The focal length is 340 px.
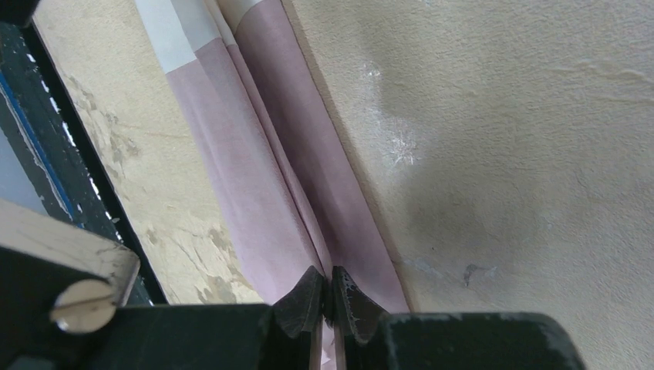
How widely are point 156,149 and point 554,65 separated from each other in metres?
0.212

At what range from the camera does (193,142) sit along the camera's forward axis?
7.47 inches

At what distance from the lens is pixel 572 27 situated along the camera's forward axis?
0.091 meters

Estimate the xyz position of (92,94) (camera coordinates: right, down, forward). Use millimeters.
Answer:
(-164, -65, 225)

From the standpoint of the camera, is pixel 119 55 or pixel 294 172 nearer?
pixel 294 172

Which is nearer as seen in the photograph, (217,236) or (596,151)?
(596,151)

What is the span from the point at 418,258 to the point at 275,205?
71 mm

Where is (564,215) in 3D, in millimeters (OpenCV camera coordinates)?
(76, 9, 110)

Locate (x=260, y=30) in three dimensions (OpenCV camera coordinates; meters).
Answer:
(-0.030, -0.065, 0.136)

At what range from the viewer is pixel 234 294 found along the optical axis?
23.1cm

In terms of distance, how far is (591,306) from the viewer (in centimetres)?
11.6

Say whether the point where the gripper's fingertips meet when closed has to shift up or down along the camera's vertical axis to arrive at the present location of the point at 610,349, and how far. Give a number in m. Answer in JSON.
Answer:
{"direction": "down", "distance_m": 0.022}

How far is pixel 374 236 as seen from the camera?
0.488 feet

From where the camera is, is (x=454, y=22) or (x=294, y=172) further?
(x=294, y=172)

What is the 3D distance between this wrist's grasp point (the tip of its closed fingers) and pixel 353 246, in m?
0.018

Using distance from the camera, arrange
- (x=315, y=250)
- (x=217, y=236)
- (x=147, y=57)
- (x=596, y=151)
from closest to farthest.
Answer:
(x=596, y=151)
(x=315, y=250)
(x=147, y=57)
(x=217, y=236)

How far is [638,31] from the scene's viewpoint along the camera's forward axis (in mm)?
85

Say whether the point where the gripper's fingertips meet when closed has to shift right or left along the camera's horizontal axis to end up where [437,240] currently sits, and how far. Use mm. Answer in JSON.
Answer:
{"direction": "right", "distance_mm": 45}

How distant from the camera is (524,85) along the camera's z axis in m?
0.102

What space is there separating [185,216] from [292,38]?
0.480ft

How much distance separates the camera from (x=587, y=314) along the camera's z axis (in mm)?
118

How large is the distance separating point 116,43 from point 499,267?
229 mm

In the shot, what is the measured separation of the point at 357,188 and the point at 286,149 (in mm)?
38

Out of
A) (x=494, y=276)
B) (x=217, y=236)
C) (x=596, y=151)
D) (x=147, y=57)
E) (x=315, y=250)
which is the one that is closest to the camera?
(x=596, y=151)

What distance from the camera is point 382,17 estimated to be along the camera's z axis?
11.4cm

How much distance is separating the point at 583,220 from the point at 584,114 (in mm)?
35

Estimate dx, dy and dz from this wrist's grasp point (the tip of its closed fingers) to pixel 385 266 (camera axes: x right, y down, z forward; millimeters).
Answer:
(26, -1, 5)
